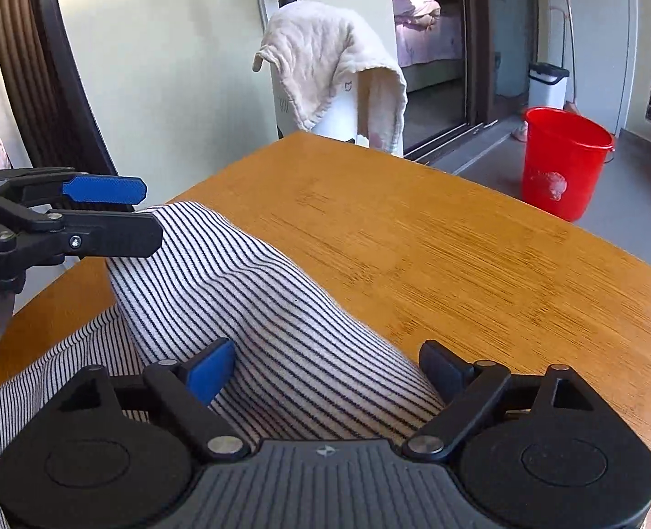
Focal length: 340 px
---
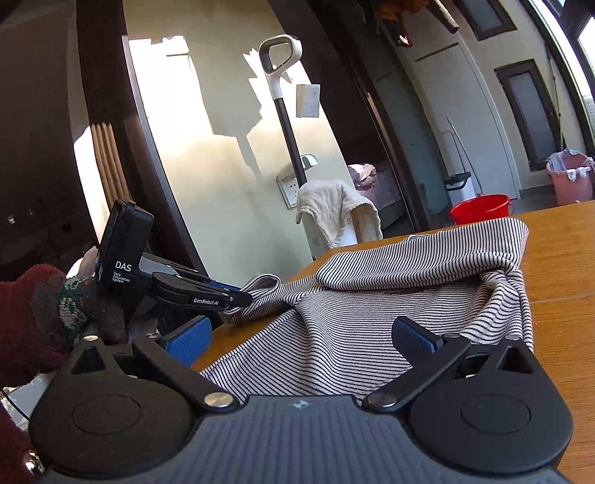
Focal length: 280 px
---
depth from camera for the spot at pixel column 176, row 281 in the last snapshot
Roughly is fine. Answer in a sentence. Relative to the camera, the spot at pixel column 176, row 281 in the last snapshot sits at a depth of 25 centimeters.
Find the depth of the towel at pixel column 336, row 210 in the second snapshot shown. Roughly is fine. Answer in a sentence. Along the camera's viewing axis, the towel at pixel column 336, row 210 in the second snapshot shown is 68 centimeters out.
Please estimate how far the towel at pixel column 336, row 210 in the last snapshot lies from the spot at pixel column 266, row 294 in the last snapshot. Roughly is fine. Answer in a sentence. A string stretched from the towel at pixel column 336, row 210 in the last snapshot to the spot at pixel column 266, row 294 in the last snapshot would measure 37 centimeters.
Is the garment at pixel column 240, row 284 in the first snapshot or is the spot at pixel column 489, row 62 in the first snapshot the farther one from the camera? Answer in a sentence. Between the garment at pixel column 240, row 284 in the first snapshot and the spot at pixel column 489, row 62 in the first snapshot, the object deeper in the scene is the spot at pixel column 489, row 62 in the first snapshot.
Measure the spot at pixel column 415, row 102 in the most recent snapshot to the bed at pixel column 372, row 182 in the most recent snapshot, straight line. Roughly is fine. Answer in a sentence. The direct distance between the spot at pixel column 415, row 102 in the most recent snapshot and the bed at pixel column 372, row 182 in the most recent snapshot works out to 95 centimeters.
